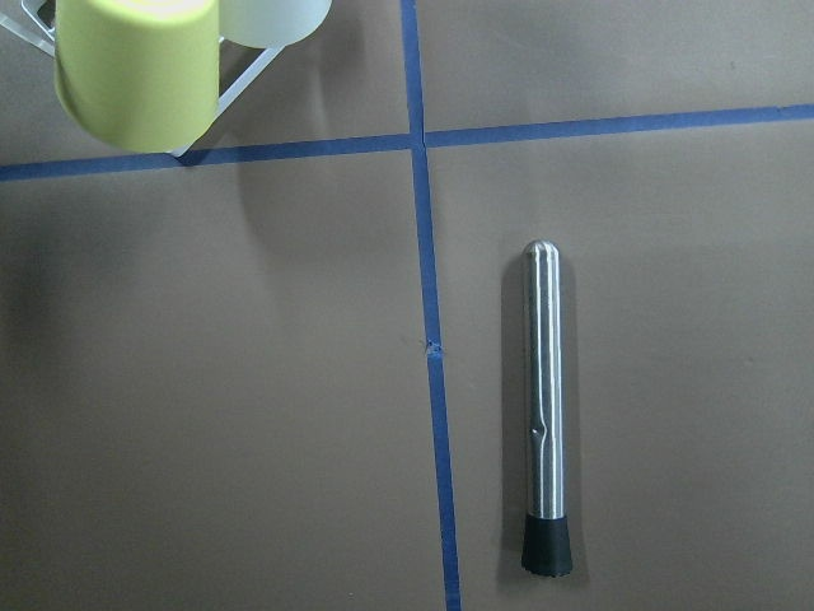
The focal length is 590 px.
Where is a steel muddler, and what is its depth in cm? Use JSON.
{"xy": [543, 407], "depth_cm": 37.3}
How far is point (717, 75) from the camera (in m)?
0.378
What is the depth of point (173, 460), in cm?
38.5
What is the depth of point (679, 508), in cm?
39.2
